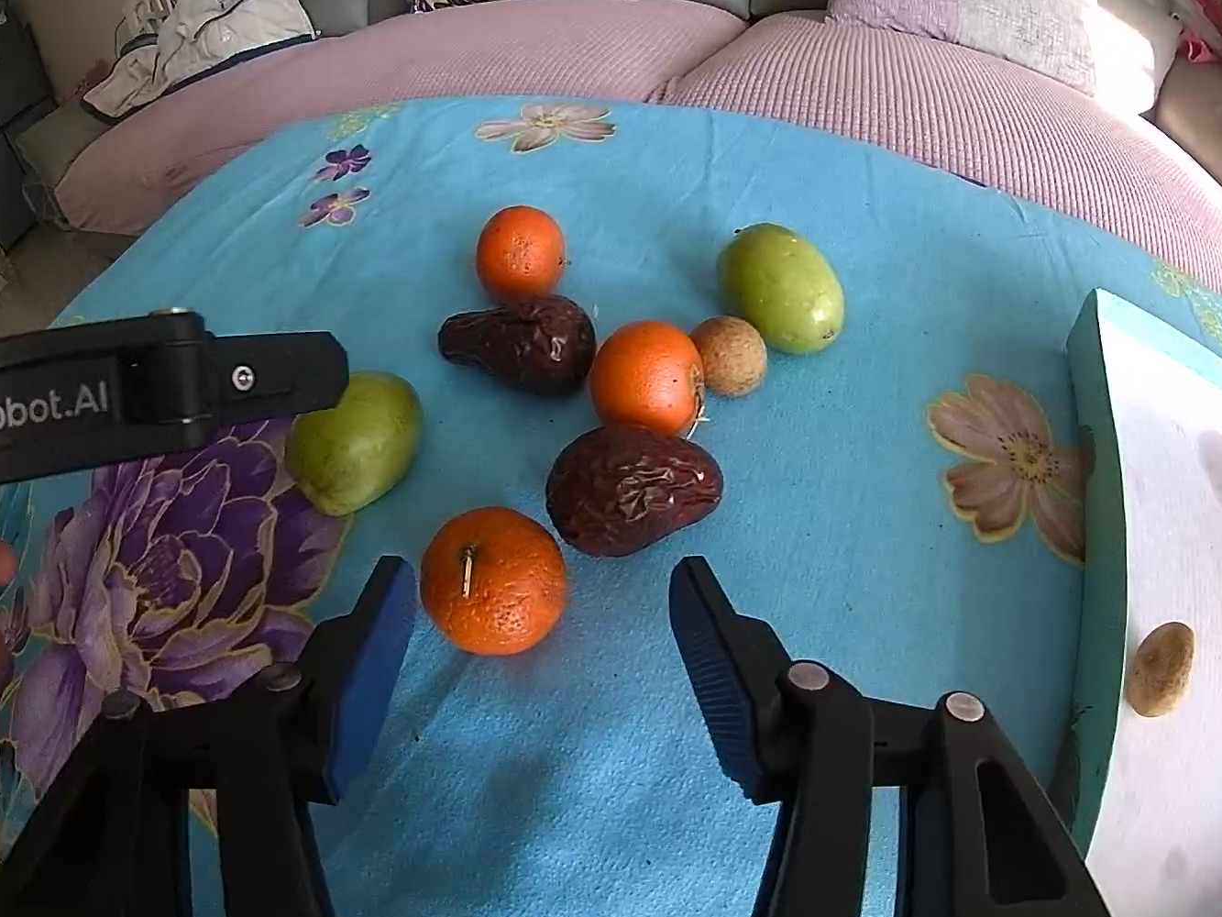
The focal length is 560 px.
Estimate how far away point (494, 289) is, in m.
0.210
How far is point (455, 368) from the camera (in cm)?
20.1
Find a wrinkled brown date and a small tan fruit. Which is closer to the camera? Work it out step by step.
Wrinkled brown date: pixel (623, 487), depth ≈ 13.1 cm
Small tan fruit: pixel (731, 346), depth ≈ 16.4 cm
Depths: 13.1 < 16.4
Answer: wrinkled brown date
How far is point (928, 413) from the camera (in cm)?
15.5
